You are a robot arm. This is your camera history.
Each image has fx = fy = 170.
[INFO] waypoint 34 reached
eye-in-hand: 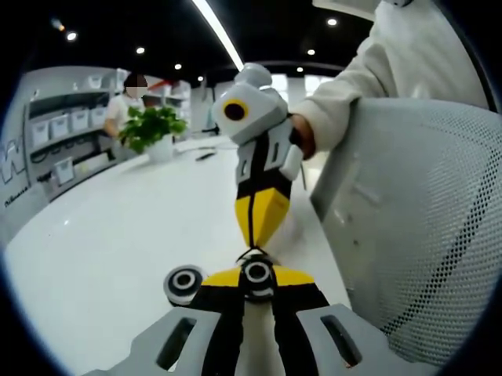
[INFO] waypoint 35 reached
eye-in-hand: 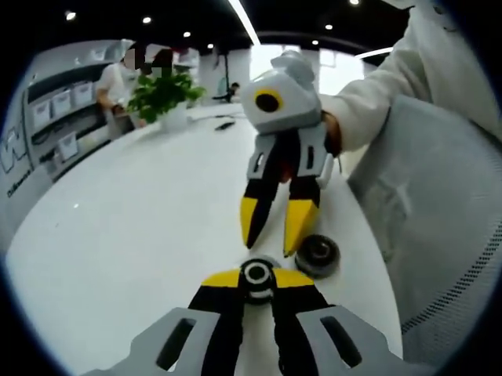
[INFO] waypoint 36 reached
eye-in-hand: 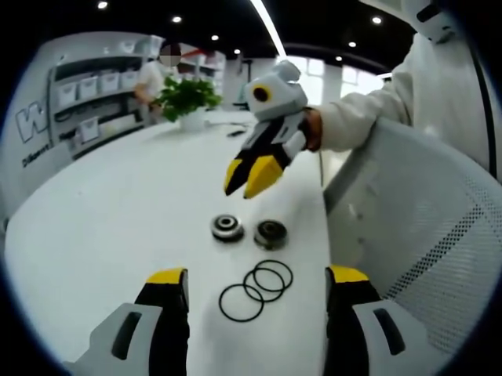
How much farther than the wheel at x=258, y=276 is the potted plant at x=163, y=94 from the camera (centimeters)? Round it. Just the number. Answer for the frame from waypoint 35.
42
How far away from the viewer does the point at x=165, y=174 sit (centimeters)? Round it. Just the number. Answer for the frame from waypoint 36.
36
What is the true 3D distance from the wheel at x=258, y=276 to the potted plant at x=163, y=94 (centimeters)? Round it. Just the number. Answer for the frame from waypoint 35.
74
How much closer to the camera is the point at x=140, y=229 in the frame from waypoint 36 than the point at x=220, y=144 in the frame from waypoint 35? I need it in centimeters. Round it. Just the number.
24
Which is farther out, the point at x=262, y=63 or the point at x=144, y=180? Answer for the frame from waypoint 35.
point at x=262, y=63
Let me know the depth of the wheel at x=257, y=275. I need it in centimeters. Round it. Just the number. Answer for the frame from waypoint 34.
12
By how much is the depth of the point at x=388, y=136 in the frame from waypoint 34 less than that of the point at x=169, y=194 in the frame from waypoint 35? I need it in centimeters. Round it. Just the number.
10
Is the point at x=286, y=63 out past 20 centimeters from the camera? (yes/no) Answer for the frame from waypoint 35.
No.
